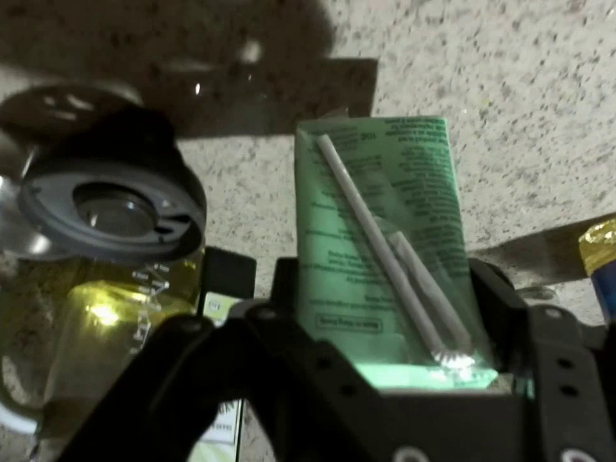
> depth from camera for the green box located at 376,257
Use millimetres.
149 mm.
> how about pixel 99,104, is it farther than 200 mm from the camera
Yes
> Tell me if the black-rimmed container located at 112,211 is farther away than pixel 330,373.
Yes
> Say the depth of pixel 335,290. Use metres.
0.143 m from the camera.
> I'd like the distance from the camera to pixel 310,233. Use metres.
That's 0.151 m.
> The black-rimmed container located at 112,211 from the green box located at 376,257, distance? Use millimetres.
Roughly 151 mm in a straight line.
